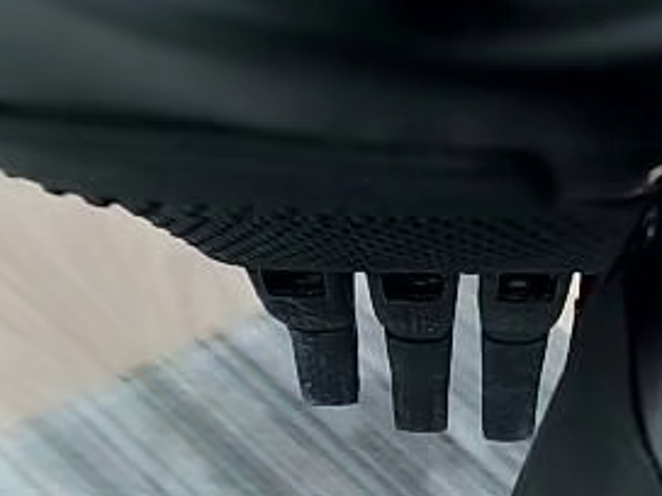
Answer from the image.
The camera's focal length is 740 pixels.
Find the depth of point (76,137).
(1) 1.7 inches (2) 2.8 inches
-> (2) 2.8 inches
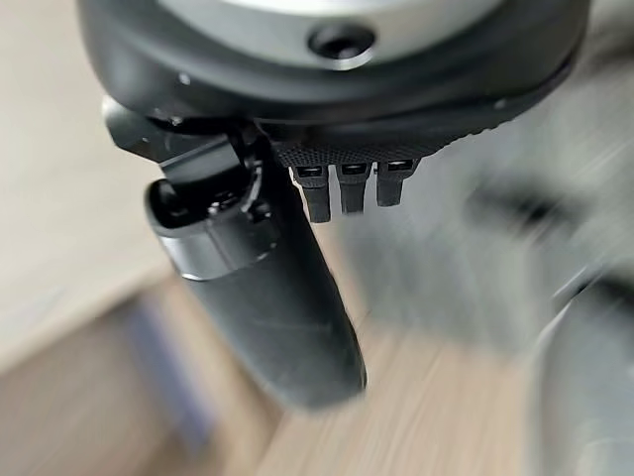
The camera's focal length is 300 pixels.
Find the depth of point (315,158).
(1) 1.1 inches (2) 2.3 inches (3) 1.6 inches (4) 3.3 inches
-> (4) 3.3 inches
